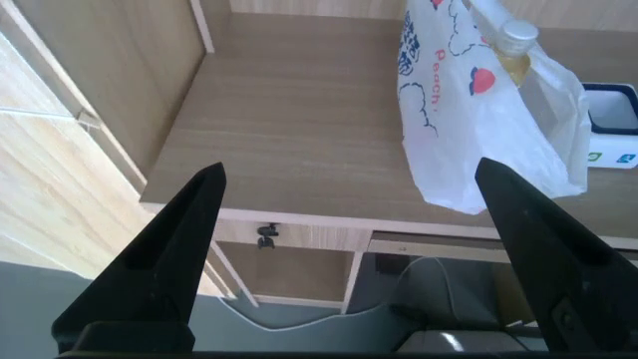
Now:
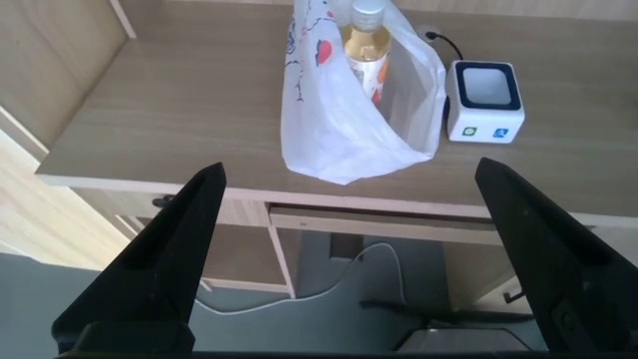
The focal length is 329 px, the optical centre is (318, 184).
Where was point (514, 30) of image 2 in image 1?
[601, 45]
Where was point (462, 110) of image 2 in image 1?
[591, 135]
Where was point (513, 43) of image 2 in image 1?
[604, 59]
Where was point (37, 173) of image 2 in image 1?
[141, 201]
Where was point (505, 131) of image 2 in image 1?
[632, 156]
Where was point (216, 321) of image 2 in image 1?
[266, 339]
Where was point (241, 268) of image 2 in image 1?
[293, 285]
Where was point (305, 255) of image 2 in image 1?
hidden
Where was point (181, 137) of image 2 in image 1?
[285, 161]
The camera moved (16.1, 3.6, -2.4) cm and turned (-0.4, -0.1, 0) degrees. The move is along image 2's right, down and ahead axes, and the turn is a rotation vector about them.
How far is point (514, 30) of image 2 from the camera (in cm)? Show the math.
Match in image 1: (601, 45)
Lens distortion: small
With the camera's turn undone = (601, 45) rotated by (0.4, 0.1, 0) degrees = (603, 42)
Parallax in x = 603 - 514 = 89 px
Pixels from centre = 603 - 318 = 285 px
Depth = (focal length * move right - pixels from centre * move ahead) / parallax = (329 * 16.1 - 285 * (-2.4)) / 89 = (5296.9 - (-684)) / 89 = 5980.9 / 89 = 67.2 cm
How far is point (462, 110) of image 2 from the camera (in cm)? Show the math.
Match in image 1: (591, 135)
Lens distortion: small
With the camera's turn undone = (591, 135) rotated by (0.4, 0.1, 0) degrees = (592, 133)
Parallax in x = 592 - 462 = 130 px
Pixels from centre = 592 - 318 = 274 px
Depth = (focal length * move right - pixels from centre * move ahead) / parallax = (329 * 16.1 - 274 * (-2.4)) / 130 = (5296.9 - (-657.6)) / 130 = 5954.5 / 130 = 45.8 cm
